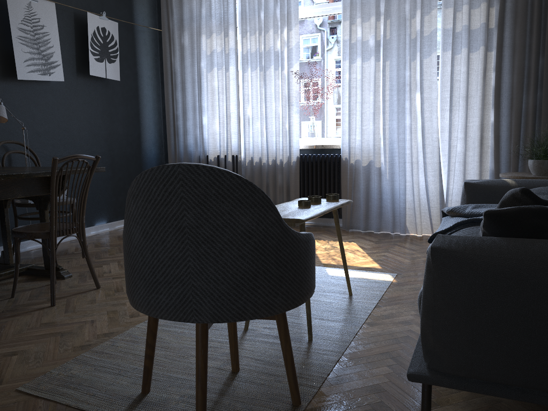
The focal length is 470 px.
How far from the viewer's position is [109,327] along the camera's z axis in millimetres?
2268

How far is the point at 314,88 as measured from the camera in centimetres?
503

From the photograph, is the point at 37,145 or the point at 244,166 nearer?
the point at 37,145

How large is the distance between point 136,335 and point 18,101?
2718 mm

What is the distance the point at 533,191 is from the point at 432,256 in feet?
2.11

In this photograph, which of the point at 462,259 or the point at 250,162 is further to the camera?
the point at 250,162

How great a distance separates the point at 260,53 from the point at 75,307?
3192 millimetres

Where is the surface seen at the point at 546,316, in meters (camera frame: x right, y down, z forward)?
(0.64, 0.24, 1.12)

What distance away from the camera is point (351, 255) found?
363 cm

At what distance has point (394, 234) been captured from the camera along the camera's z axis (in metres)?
4.42

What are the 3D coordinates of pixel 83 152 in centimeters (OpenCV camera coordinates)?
(-183, -58, 455)

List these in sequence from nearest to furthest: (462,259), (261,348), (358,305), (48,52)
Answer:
1. (462,259)
2. (261,348)
3. (358,305)
4. (48,52)

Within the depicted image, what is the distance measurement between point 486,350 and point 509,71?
344 cm

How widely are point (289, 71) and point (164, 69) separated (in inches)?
60.0

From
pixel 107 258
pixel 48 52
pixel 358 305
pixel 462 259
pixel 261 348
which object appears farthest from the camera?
pixel 48 52

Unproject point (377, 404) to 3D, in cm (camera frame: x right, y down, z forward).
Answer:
(34, 63, 156)

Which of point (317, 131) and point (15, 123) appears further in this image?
point (317, 131)

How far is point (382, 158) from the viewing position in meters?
4.45

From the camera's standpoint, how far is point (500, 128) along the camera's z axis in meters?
3.98

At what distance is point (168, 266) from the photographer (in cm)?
133

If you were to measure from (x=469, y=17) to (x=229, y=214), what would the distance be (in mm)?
3613

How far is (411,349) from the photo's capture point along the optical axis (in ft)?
6.48

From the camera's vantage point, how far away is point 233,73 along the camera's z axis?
5.00 m
